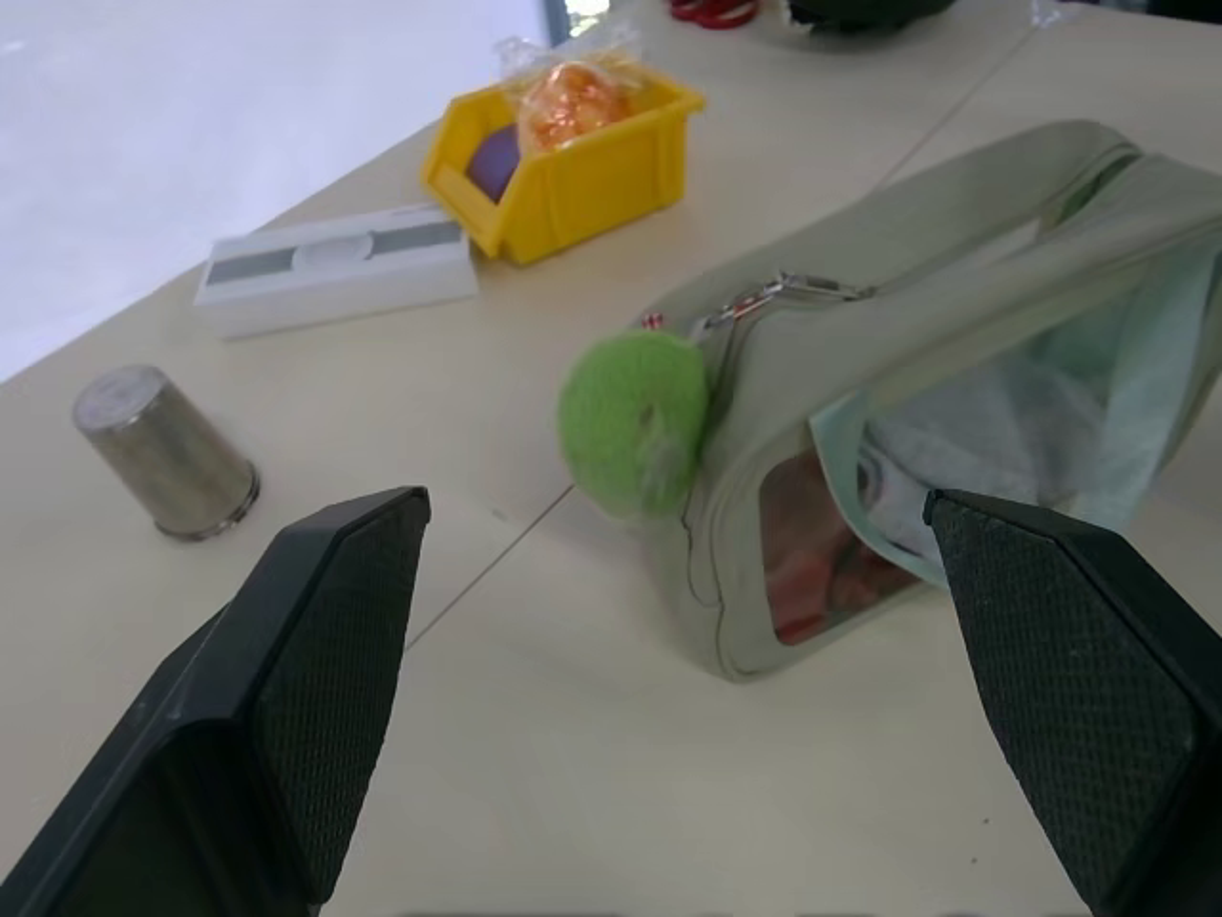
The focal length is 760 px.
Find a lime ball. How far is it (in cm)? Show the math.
Position in the image: (638, 425)
Opposite edges: (620, 518), (641, 328)
Size in pixels = sqrt((641 - 620)^2 + (518 - 328)^2) = 191 px
Physical size: about 5.8 cm
Depth = focal length * physical size / size in pixels = 760 * 5.8 / 191 = 23.1 cm
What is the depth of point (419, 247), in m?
0.499
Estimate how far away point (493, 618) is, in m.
0.351
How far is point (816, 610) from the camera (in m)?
0.300
